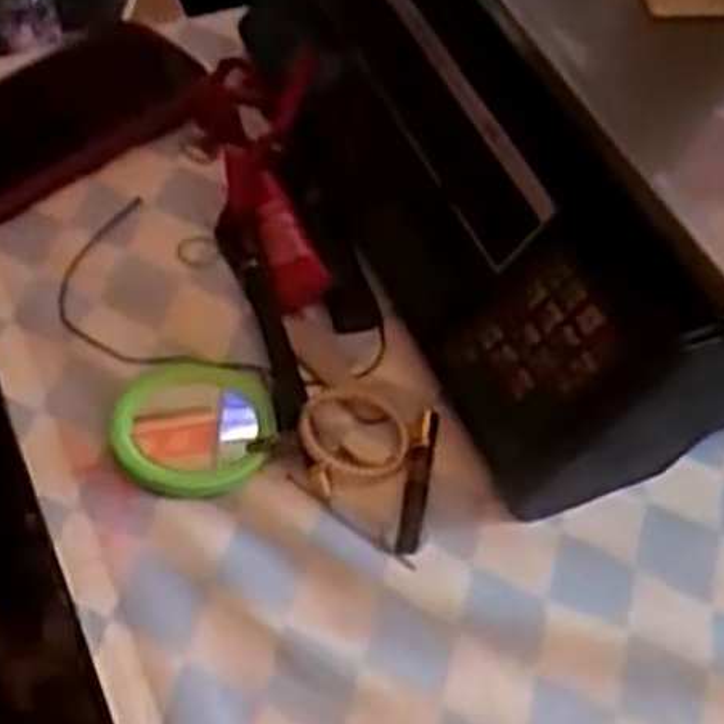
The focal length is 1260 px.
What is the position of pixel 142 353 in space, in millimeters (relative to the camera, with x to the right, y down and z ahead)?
(-98, -3, 579)

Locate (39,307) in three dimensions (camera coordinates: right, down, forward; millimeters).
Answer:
(-149, -24, 604)

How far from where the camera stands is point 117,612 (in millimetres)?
486

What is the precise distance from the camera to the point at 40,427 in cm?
55.4

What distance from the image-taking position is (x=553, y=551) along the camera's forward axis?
1.650ft

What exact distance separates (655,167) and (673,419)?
17.6 cm

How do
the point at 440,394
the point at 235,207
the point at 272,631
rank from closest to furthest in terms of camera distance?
the point at 272,631
the point at 440,394
the point at 235,207

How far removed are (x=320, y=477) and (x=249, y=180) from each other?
181mm

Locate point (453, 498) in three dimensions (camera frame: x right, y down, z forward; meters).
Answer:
(0.038, 0.057, 0.523)

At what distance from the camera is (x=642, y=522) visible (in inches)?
20.02

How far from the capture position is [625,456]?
0.50m

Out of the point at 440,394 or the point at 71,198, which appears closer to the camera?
the point at 440,394

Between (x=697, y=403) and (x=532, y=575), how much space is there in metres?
0.10

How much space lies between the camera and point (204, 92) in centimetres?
68.9

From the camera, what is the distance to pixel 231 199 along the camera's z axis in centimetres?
63.2

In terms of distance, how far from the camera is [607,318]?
498mm

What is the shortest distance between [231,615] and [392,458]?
9.7cm

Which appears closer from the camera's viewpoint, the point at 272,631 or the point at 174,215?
the point at 272,631

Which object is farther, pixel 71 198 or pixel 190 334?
pixel 71 198

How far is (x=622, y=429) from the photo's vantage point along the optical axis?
48.7cm

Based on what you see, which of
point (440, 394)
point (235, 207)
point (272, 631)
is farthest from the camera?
point (235, 207)

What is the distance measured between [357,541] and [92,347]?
0.16 m

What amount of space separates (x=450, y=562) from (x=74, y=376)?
19.1cm
